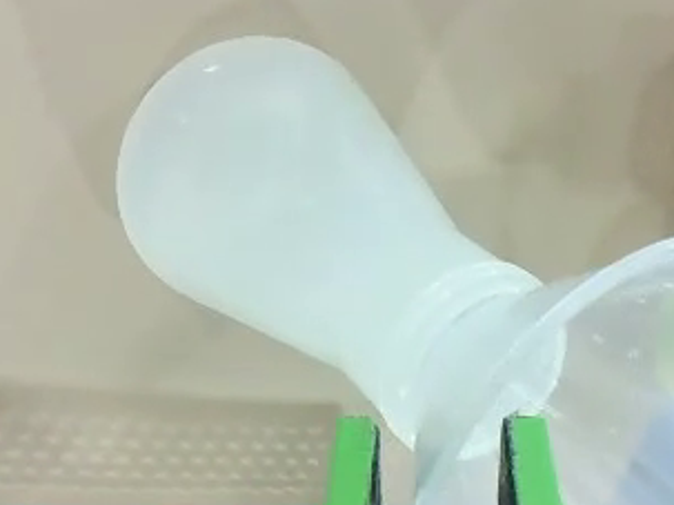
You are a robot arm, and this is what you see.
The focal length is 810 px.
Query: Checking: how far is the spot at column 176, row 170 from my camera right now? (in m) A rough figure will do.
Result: approximately 0.28 m
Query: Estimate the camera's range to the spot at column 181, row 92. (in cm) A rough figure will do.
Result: approximately 29 cm
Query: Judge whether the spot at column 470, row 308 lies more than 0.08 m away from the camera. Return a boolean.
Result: true
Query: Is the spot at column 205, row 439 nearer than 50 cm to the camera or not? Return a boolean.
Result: true
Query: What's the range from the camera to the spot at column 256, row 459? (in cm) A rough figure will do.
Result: approximately 37 cm
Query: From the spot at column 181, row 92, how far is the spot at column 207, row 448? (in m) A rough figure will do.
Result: approximately 0.16 m
